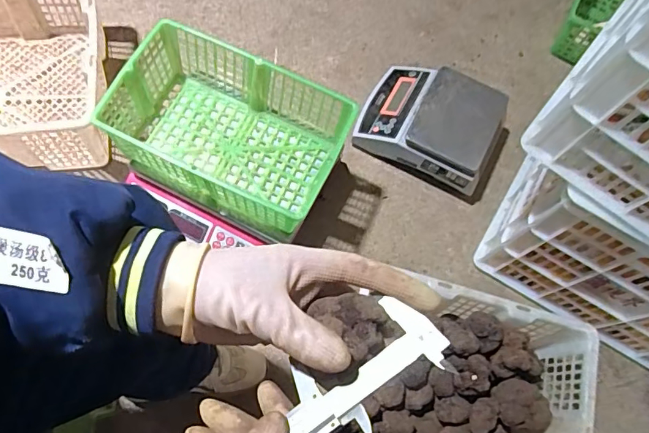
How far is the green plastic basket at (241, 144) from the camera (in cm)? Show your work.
Edge pixels: (118, 72), (327, 179)
Actual size: about 36.5 cm
Size in the image = sqrt((327 - 118)^2 + (179 - 72)^2) = 235 px
Focal length: about 470 px
Depth = focal length * actual size / size in the image = 470 * 36.5 / 235 = 73.0 cm
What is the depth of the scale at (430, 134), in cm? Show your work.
Edge pixels: (369, 95), (496, 155)
Actual size: about 26.4 cm
Size in the image = sqrt((496 - 369)^2 + (155 - 95)^2) = 140 px
Depth = focal length * actual size / size in the image = 470 * 26.4 / 140 = 88.6 cm
